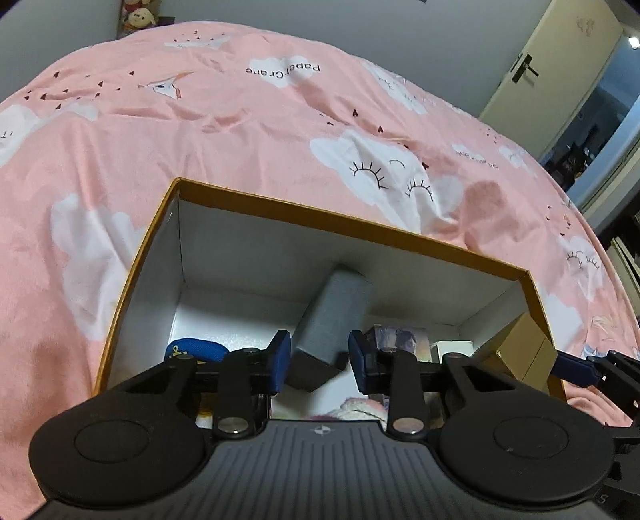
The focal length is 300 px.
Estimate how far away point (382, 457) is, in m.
0.051
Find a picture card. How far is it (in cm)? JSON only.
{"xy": [400, 338], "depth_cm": 25.3}
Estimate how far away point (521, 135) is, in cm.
180.6
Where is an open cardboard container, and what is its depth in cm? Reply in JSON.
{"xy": [320, 216], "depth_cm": 17.8}
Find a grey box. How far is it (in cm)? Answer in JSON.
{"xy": [334, 316], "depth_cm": 18.5}
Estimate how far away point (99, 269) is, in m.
0.172
